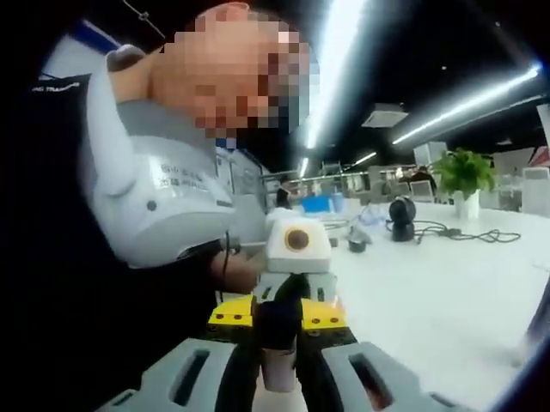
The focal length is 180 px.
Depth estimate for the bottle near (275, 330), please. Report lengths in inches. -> 3.4 in
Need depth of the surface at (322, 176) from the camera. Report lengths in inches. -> 233.7 in
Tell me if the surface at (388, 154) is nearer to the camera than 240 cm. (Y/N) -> N
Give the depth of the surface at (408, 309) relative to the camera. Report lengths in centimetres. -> 19.2 cm
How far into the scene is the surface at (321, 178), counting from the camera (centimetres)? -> 596.1 cm
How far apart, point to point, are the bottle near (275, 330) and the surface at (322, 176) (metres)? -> 6.113 m
